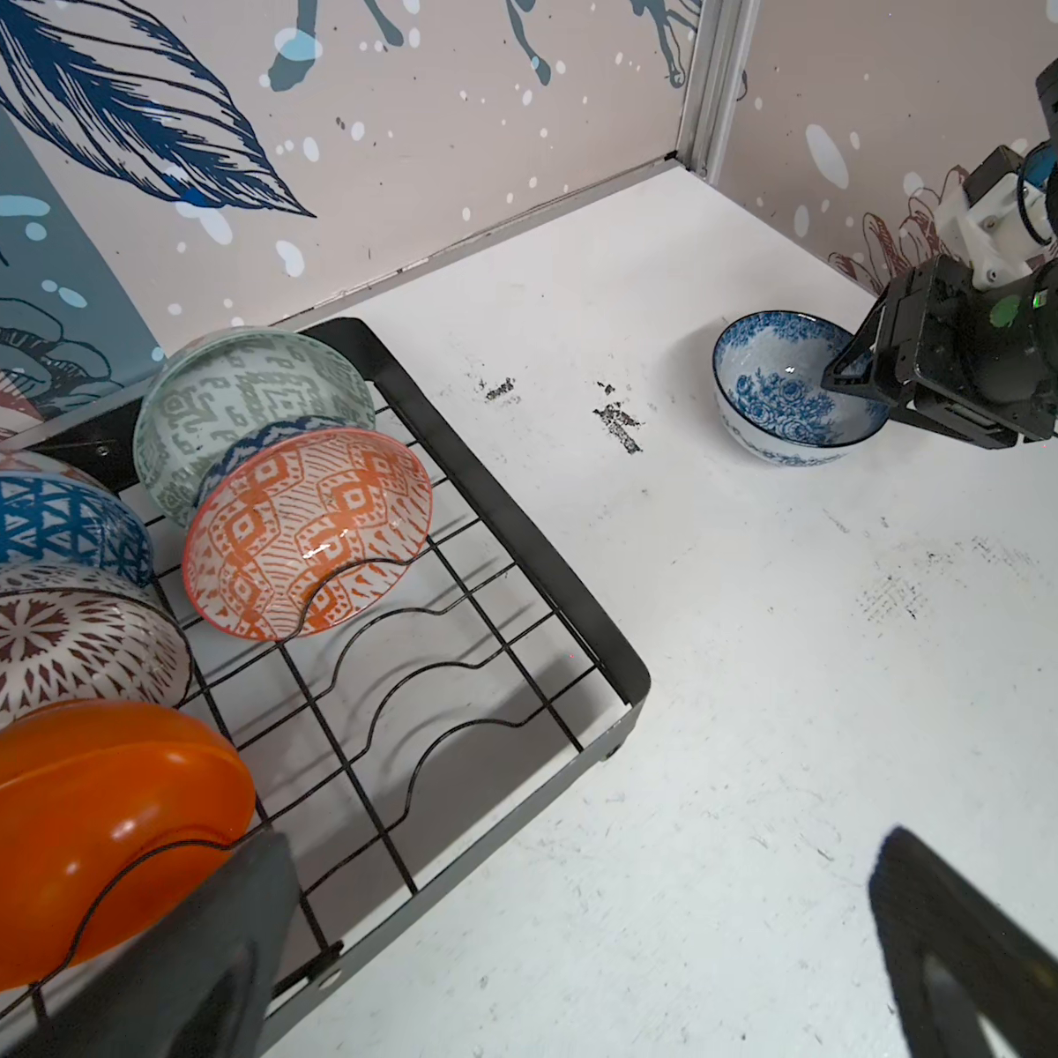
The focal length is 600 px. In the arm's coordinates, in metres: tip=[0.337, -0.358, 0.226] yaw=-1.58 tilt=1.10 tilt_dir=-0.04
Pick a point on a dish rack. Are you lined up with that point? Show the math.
Dish rack: pixel (413, 725)
Spot straight below the gripper: (542, 941)
Error right in the picture ≈ -0.065 m
Error up in the picture ≈ 0.082 m
Picture right, in the arm's axes = (cos(yaw), sin(yaw)) = (cos(-1.58), sin(-1.58)) = (-0.009, -1.000)
Picture up, in the arm's axes = (-sin(yaw), cos(yaw)) = (1.000, -0.009)
Move = error right * picture right + error up * picture up = -0.065 * (-0.009, -1.000) + 0.082 * (1.000, -0.009) = (0.083, 0.064) m
New position = tip + move = (0.337, -0.358) + (0.083, 0.064) = (0.420, -0.294) m
Distance to move = sqrt(0.083^2 + 0.064^2) = 0.105 m
Lined up (within 0.02 m)? 0.105 >= 0.02, so no
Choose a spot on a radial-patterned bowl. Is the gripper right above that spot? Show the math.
Radial-patterned bowl: pixel (8, 641)
Spot straight below the gripper: (542, 941)
Error right in the picture ≈ -0.241 m
Error up in the picture ≈ 0.104 m
Picture right, in the arm's axes = (cos(yaw), sin(yaw)) = (cos(-1.58), sin(-1.58)) = (-0.009, -1.000)
Picture up, in the arm's axes = (-sin(yaw), cos(yaw)) = (1.000, -0.009)
Move = error right * picture right + error up * picture up = -0.241 * (-0.009, -1.000) + 0.104 * (1.000, -0.009) = (0.106, 0.240) m
New position = tip + move = (0.337, -0.358) + (0.106, 0.240) = (0.443, -0.118) m
Distance to move = sqrt(0.106^2 + 0.240^2) = 0.262 m
Lined up (within 0.02 m)? 0.262 >= 0.02, so no
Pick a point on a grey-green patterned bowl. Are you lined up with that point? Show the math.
Grey-green patterned bowl: pixel (255, 376)
Spot straight below the gripper: (542, 941)
Error right in the picture ≈ -0.172 m
Error up in the picture ≈ 0.250 m
Picture right, in the arm's axes = (cos(yaw), sin(yaw)) = (cos(-1.58), sin(-1.58)) = (-0.009, -1.000)
Picture up, in the arm's axes = (-sin(yaw), cos(yaw)) = (1.000, -0.009)
Move = error right * picture right + error up * picture up = -0.172 * (-0.009, -1.000) + 0.250 * (1.000, -0.009) = (0.252, 0.170) m
New position = tip + move = (0.337, -0.358) + (0.252, 0.170) = (0.589, -0.188) m
Distance to move = sqrt(0.252^2 + 0.170^2) = 0.304 m
Lined up (within 0.02 m)? 0.304 >= 0.02, so no
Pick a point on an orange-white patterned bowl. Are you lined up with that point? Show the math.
Orange-white patterned bowl: pixel (325, 504)
Spot straight below the gripper: (542, 941)
Error right in the picture ≈ -0.126 m
Error up in the picture ≈ 0.189 m
Picture right, in the arm's axes = (cos(yaw), sin(yaw)) = (cos(-1.58), sin(-1.58)) = (-0.009, -1.000)
Picture up, in the arm's axes = (-sin(yaw), cos(yaw)) = (1.000, -0.009)
Move = error right * picture right + error up * picture up = -0.126 * (-0.009, -1.000) + 0.189 * (1.000, -0.009) = (0.190, 0.124) m
New position = tip + move = (0.337, -0.358) + (0.190, 0.124) = (0.527, -0.234) m
Distance to move = sqrt(0.190^2 + 0.124^2) = 0.227 m
Lined up (within 0.02 m)? 0.227 >= 0.02, so no
